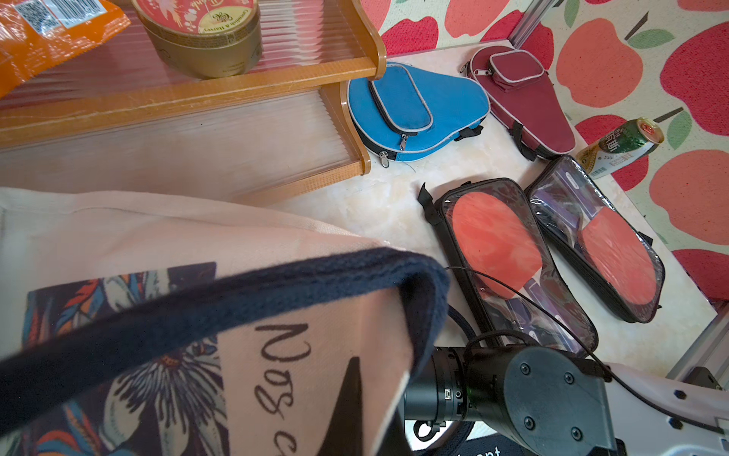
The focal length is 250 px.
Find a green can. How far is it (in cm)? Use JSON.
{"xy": [634, 140], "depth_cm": 43.7}
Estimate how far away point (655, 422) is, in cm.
16.1
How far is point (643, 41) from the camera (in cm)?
50.8
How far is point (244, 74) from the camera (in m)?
0.240
